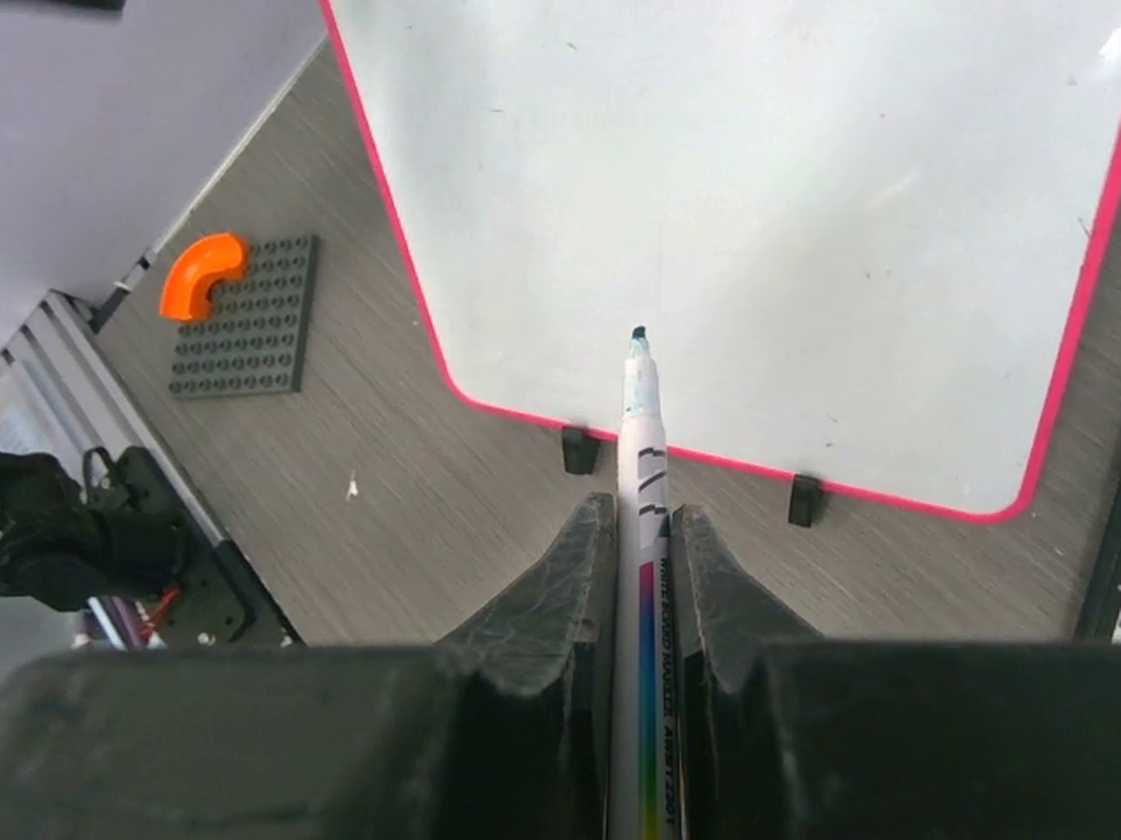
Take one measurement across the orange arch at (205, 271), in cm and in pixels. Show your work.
True size ~ 8.7 cm
Edges: (166, 316), (238, 236)
Apparent size = sqrt((238 - 166)**2 + (316 - 236)**2) = 108 px
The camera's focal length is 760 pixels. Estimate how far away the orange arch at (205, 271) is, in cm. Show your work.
Distance = focal length * true size / apparent size = 760 * 8.7 / 108 = 61.2 cm
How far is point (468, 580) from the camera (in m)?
0.496
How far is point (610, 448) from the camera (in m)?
0.480
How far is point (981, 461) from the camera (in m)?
0.356
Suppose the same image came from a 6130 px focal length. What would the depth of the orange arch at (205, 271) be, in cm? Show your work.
Distance = focal length * true size / apparent size = 6130 * 8.7 / 108 = 493.8 cm
